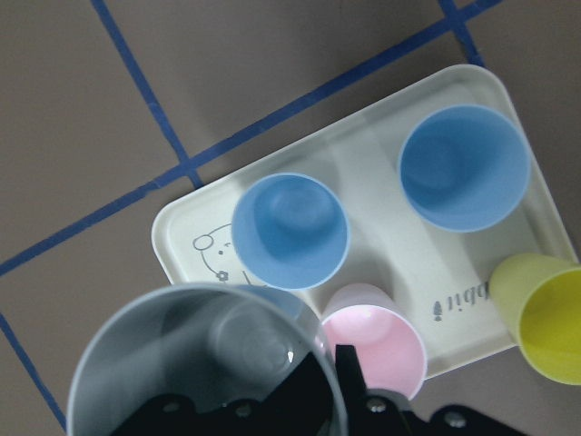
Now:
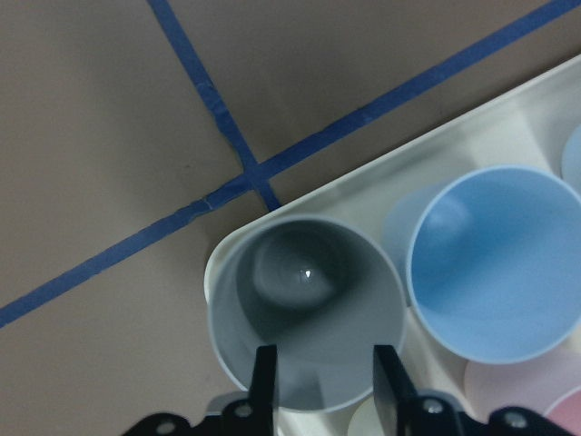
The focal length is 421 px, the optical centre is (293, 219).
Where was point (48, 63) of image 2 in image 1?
[57, 90]
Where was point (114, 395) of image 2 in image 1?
[102, 304]
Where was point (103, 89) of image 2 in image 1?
[91, 107]
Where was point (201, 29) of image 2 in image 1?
[151, 67]
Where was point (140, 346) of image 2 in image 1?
[116, 274]
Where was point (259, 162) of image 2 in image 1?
[189, 157]
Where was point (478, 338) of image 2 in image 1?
[291, 275]
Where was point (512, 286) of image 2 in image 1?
[330, 246]
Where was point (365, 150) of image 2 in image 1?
[260, 150]
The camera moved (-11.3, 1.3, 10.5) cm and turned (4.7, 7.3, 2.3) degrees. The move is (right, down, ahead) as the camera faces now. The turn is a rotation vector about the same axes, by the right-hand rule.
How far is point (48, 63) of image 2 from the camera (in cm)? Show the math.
Same point in image 1: (57, 90)
Lens distortion: small
Corrected for the turn = (57, 90) rotated by (-4.7, -7.3, -2.3) degrees = (-18, 129)
Shift in x = -18 - 48 = -66 px
Pixels from centre = -18 - 293 = -311 px
Depth = (focal length * move right - pixels from centre * move ahead) / shift = (421 * (-11.3) - (-311) * 10.5) / (-66) = (-4757.3 - (-3265.5)) / (-66) = -1491.8 / (-66) = 22.6 cm
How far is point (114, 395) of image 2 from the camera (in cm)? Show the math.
Same point in image 1: (102, 304)
Lens distortion: small
Corrected for the turn = (102, 304) rotated by (-4.7, -7.3, -2.3) degrees = (32, 358)
Shift in x = 32 - 114 = -82 px
Pixels from centre = 32 - 293 = -261 px
Depth = (focal length * move right - pixels from centre * move ahead) / shift = (421 * (-11.3) - (-261) * 10.5) / (-82) = (-4757.3 - (-2740.5)) / (-82) = -2016.8 / (-82) = 24.6 cm
